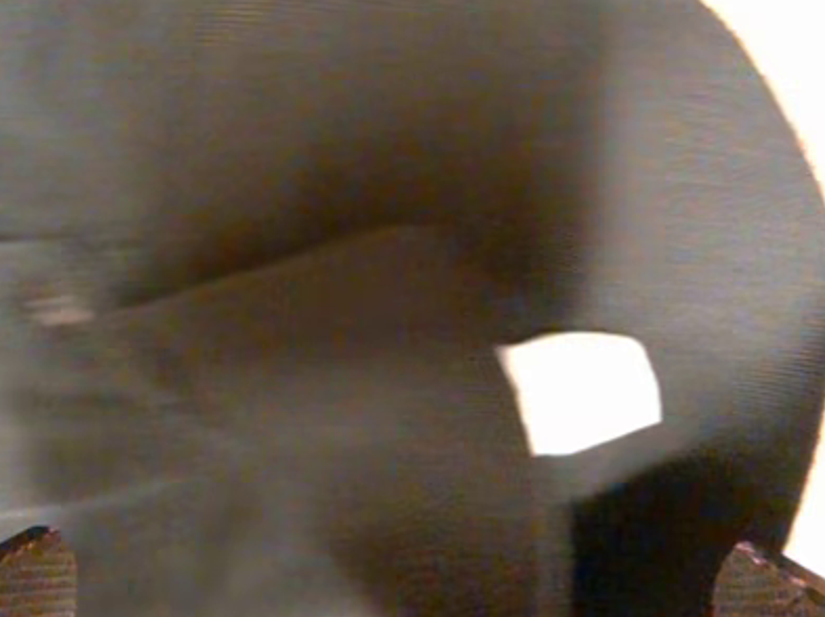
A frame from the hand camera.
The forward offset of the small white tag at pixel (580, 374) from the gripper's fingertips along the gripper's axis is 7.3 centimetres.
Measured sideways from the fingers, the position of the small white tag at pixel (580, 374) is 4.5 centimetres to the right.
